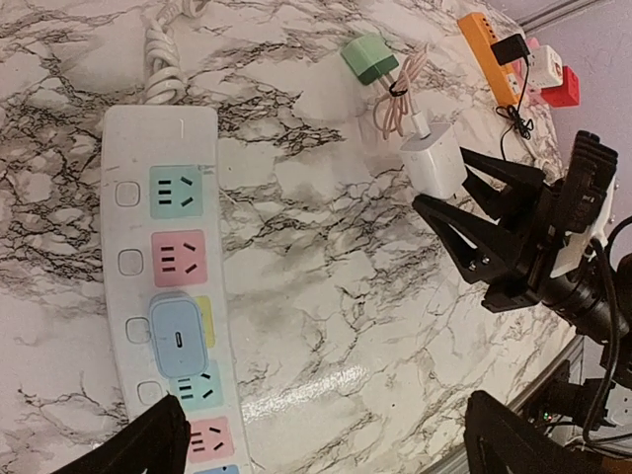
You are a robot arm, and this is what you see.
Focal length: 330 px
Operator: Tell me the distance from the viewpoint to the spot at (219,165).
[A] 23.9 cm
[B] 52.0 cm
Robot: A
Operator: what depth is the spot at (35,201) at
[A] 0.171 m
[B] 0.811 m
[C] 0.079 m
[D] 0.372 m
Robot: A
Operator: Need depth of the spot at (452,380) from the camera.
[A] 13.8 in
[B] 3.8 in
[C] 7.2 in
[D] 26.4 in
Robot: A
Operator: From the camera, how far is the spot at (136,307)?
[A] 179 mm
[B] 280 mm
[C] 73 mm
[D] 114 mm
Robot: A
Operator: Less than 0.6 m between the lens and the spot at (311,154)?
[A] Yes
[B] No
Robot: A
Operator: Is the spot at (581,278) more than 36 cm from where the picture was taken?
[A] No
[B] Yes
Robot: A
